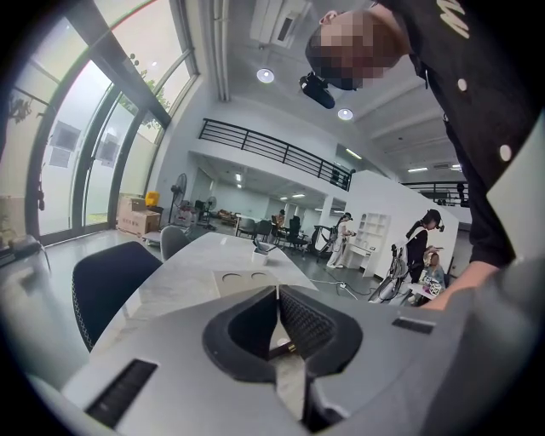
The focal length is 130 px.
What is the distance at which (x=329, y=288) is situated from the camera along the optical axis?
219.1 cm

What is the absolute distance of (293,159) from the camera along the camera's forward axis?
14.803 feet

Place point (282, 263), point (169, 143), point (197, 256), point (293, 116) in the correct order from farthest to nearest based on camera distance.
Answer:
point (293, 116), point (169, 143), point (282, 263), point (197, 256)

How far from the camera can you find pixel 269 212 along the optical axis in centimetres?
677.1

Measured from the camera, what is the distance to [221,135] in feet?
12.543

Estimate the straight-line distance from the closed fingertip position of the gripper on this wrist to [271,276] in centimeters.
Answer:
45.0

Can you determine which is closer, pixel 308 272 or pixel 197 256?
pixel 197 256

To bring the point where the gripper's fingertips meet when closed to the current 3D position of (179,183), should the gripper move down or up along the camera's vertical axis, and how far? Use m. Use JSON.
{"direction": "up", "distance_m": 0.880}

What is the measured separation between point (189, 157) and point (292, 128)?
391.8 cm

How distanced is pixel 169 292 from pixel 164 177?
373.2 cm

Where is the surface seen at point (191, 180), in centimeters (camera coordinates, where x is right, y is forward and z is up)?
(-319.4, 428.8, 148.5)

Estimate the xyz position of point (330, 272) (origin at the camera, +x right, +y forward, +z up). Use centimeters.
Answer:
(147.2, 309.8, -138.3)

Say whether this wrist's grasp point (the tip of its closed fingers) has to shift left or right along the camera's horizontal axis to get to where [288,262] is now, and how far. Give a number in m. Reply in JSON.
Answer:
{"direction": "right", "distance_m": 0.086}

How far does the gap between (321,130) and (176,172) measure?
220.08 inches

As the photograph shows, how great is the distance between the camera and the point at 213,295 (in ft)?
1.228

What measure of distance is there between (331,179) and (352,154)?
8.110 ft

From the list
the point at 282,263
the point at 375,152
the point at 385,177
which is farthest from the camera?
the point at 375,152

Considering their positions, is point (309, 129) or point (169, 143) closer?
point (169, 143)

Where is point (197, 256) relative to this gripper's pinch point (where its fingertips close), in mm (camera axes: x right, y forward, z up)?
(-415, 490, -141)

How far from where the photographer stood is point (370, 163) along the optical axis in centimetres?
566.5

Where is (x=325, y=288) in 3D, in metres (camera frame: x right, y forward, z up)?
(0.957, 2.166, -1.295)

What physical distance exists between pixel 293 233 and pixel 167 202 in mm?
3943

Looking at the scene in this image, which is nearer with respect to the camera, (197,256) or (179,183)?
(197,256)

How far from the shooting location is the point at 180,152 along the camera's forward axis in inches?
118.84

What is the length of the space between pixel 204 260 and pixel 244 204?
265.57 inches

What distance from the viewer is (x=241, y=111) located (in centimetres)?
386.6

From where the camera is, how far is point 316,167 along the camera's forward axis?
4703 millimetres
